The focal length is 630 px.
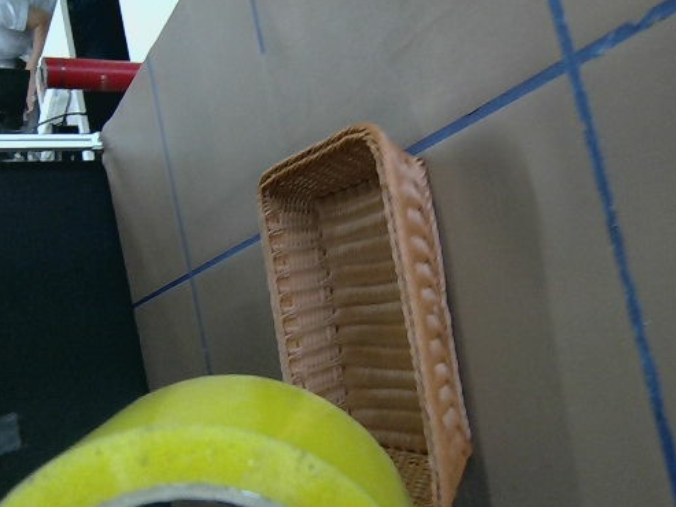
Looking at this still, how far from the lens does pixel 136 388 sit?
1.428 m

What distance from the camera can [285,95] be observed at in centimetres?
76.2

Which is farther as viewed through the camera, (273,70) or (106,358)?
(106,358)

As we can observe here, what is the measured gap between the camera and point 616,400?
0.432 meters

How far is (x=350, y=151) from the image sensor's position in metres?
0.571

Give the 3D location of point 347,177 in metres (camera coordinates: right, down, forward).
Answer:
(0.010, -0.075, 0.632)

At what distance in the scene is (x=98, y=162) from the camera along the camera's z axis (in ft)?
4.861

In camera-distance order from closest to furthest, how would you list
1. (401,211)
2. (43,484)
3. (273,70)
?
(43,484) < (401,211) < (273,70)

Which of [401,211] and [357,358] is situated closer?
[401,211]

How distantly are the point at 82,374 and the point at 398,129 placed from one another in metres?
1.064

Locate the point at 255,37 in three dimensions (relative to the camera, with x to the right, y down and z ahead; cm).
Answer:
(-10.3, -27.1, 81.0)

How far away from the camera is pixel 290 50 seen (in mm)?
744

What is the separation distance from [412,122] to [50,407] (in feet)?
3.634

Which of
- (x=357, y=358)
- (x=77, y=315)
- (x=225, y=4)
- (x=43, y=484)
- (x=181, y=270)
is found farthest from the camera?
(x=77, y=315)

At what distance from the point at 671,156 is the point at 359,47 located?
338 millimetres

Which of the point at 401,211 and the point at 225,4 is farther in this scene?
the point at 225,4

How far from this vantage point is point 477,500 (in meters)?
0.559

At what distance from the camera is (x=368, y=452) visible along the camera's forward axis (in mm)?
146

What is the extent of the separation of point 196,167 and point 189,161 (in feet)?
0.093

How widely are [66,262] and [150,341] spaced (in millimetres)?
260

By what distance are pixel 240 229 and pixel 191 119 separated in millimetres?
226

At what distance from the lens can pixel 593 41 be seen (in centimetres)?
42.1

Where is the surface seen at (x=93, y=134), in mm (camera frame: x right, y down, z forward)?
(-556, -270, 1467)
